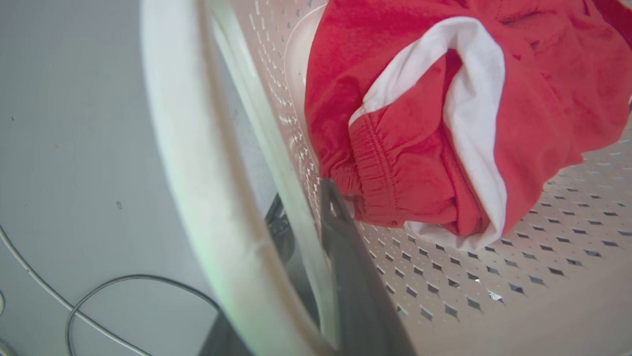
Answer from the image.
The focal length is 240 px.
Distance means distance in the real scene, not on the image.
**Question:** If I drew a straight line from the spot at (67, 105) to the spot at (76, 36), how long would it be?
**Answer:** roughly 4.6 inches

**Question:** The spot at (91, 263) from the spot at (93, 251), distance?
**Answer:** roughly 0.8 inches

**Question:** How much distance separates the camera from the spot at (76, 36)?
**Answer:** roughly 15.2 inches

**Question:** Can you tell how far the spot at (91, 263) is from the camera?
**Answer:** roughly 13.9 inches

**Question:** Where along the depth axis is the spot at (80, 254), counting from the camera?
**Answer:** roughly 13.9 inches

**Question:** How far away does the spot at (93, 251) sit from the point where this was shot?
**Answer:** roughly 13.8 inches

